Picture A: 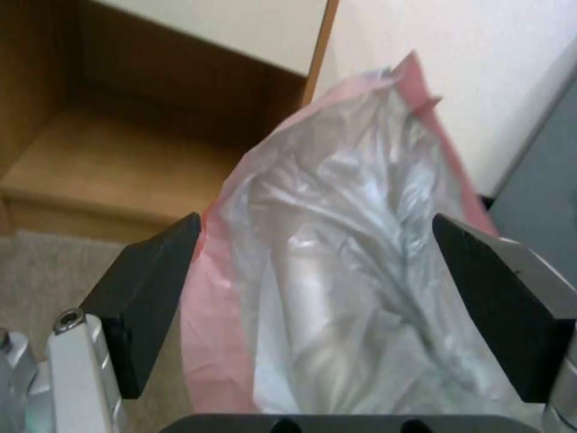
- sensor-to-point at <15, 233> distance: 0.421 meters.
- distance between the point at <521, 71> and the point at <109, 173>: 1.008 meters.
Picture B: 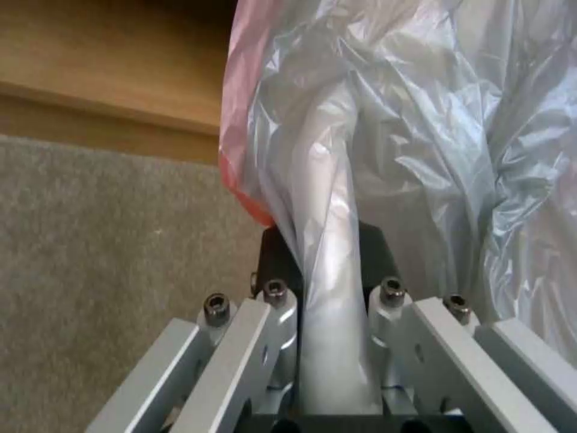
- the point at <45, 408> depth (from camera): 0.289 meters.
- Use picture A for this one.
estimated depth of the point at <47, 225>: 0.428 meters.
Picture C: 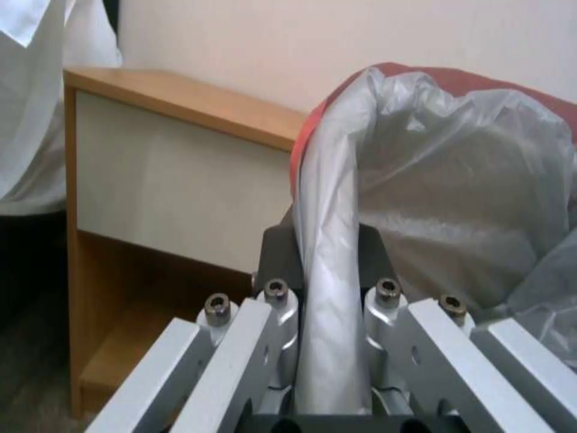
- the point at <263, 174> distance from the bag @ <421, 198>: 0.265 meters.
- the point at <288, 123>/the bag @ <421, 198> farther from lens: The point at <288, 123>.
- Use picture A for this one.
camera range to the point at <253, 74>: 0.642 meters.
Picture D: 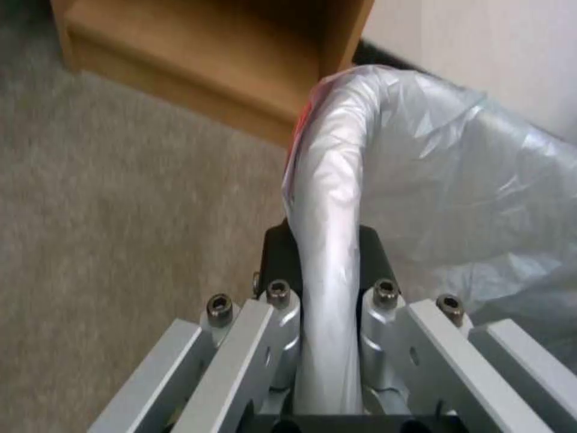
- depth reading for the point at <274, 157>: 0.489 meters.
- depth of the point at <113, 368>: 0.294 meters.
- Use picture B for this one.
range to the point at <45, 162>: 0.350 meters.
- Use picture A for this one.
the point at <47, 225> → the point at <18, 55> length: 0.176 meters.
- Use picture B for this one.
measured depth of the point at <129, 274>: 0.353 meters.
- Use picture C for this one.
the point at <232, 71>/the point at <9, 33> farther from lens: The point at <232, 71>.
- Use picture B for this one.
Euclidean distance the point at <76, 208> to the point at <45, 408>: 0.163 meters.
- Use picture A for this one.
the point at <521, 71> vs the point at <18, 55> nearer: The point at <18, 55>.
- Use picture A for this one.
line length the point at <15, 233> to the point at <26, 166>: 0.076 meters.
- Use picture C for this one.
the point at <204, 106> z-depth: 0.395 meters.
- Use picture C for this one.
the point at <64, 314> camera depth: 0.636 meters.
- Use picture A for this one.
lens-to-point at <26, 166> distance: 0.413 meters.
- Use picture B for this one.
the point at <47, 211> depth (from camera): 0.337 meters.
